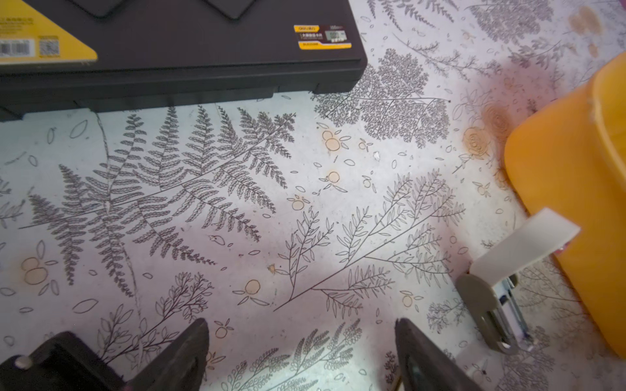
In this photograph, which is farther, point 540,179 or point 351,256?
point 540,179

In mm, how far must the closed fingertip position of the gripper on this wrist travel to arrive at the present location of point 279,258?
52

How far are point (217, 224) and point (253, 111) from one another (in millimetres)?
78

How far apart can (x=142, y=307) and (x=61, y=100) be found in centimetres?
11.2

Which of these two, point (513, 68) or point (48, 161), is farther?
point (513, 68)

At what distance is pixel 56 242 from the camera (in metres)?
0.115

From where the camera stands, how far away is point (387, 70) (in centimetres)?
19.4

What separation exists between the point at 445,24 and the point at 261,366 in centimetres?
32.6

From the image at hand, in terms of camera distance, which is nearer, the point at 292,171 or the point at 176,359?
the point at 176,359

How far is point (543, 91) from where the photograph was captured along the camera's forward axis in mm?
243

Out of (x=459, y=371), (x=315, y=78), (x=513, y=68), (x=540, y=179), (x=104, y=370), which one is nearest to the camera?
(x=459, y=371)

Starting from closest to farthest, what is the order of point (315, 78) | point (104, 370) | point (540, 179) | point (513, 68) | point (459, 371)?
point (459, 371)
point (104, 370)
point (315, 78)
point (540, 179)
point (513, 68)

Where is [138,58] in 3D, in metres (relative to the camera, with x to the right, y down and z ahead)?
(-0.090, -0.074, 0.118)

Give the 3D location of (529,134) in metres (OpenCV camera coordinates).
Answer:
(0.186, -0.055, 0.181)

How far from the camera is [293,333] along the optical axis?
0.437ft

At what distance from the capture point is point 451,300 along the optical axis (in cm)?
16.4

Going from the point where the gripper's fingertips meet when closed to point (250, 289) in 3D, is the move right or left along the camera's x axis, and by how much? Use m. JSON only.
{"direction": "left", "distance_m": 0.031}

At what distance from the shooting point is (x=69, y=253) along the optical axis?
0.115m

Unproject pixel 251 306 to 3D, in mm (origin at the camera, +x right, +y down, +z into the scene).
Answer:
(-31, 57, 131)

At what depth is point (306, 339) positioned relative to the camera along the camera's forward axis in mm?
134

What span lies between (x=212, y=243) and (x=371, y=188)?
117 mm

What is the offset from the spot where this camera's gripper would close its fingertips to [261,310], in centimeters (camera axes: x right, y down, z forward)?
(-2.5, 0.8, 3.7)

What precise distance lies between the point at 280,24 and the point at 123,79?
98mm

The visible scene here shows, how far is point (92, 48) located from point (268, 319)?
0.167 m

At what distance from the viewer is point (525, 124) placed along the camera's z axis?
0.191 m

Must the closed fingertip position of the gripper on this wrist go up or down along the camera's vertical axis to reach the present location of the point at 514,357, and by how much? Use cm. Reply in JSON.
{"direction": "down", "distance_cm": 5.8}

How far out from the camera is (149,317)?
118mm
